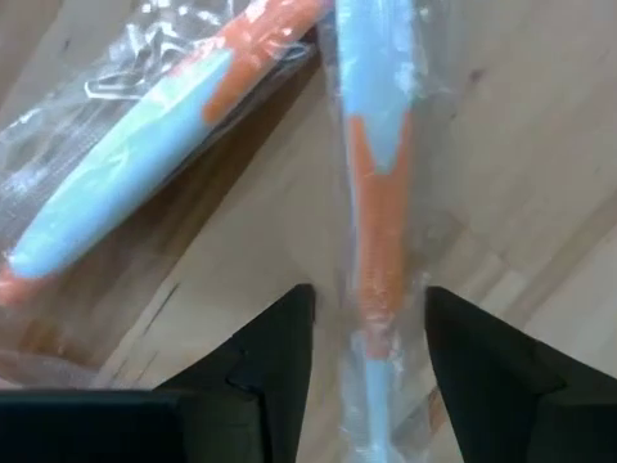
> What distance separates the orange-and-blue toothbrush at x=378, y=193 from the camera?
9.0 centimetres
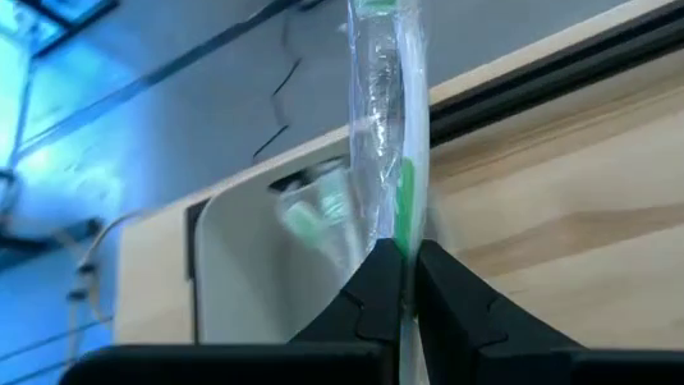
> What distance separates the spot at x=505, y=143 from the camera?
25.6 centimetres
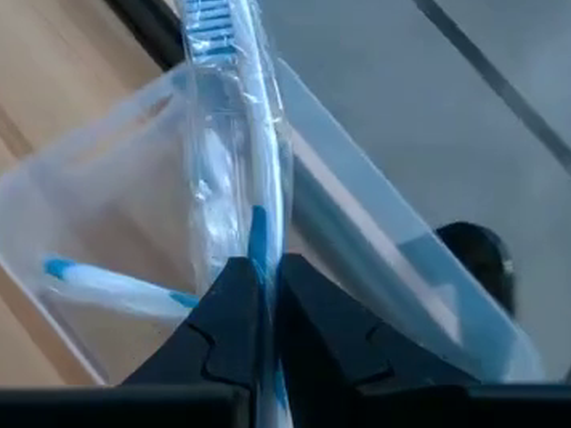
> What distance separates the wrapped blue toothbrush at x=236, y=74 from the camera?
12.3 centimetres
